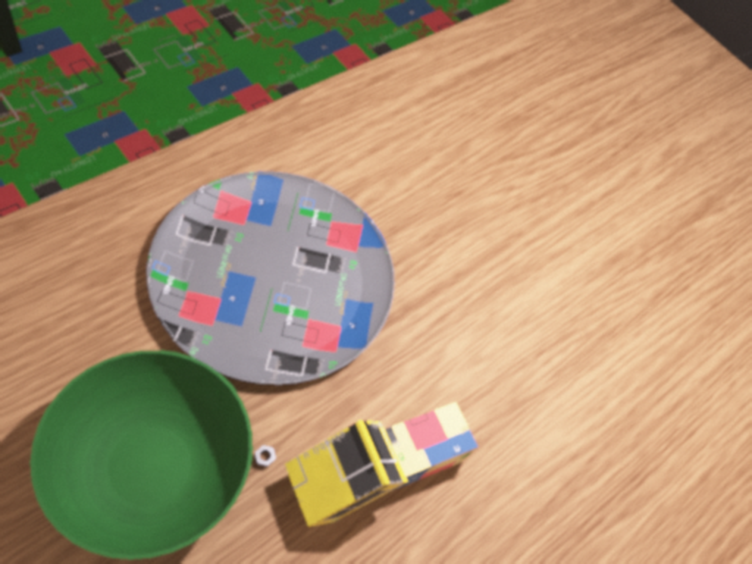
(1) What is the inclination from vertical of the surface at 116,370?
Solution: 21°
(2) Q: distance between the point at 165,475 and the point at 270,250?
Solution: 0.25 meters
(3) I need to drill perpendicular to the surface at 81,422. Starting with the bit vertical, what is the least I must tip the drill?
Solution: 49°
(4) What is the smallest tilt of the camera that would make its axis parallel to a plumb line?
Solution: 32°
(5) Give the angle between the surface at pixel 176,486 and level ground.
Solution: 2°
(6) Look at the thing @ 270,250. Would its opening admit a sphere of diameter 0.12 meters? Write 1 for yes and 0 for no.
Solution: 1
